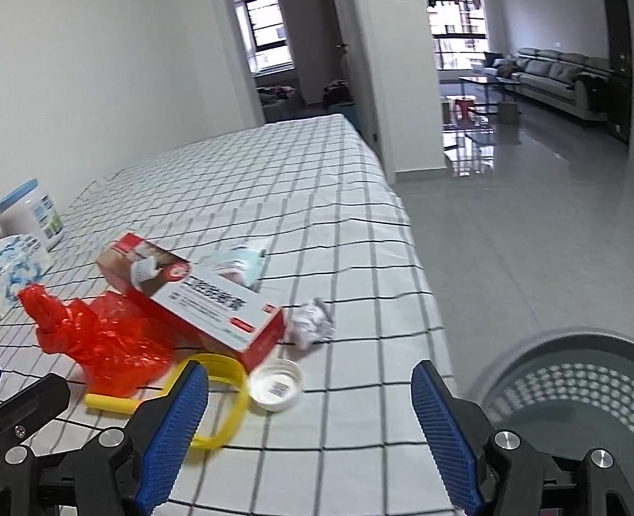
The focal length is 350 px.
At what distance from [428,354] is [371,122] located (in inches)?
96.61

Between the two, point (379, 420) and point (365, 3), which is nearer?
point (379, 420)

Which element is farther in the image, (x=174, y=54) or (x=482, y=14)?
(x=482, y=14)

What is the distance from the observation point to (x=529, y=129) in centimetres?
320.0

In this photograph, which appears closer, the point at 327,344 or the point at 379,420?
the point at 379,420

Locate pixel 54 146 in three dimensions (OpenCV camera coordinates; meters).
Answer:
(-0.778, -0.351, 0.803)

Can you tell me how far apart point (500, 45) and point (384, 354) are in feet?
23.967

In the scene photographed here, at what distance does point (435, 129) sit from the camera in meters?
2.179

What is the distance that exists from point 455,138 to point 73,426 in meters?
3.514

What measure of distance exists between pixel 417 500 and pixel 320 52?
6116mm

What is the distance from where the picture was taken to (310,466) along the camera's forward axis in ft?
0.617

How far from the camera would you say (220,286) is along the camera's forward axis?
284mm

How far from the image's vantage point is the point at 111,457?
59 millimetres

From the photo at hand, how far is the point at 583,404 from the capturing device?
27.0 centimetres

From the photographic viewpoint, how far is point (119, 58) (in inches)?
44.46

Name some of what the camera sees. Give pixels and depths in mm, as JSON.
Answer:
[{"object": "crumpled paper wad", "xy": [314, 323], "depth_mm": 269}, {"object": "white bottle cap", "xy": [276, 388], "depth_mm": 245}, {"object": "pale blue packet", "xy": [242, 261], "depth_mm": 336}]

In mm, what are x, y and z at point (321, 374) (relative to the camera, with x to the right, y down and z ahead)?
(4, 85, 249)

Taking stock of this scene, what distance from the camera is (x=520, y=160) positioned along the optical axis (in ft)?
8.082
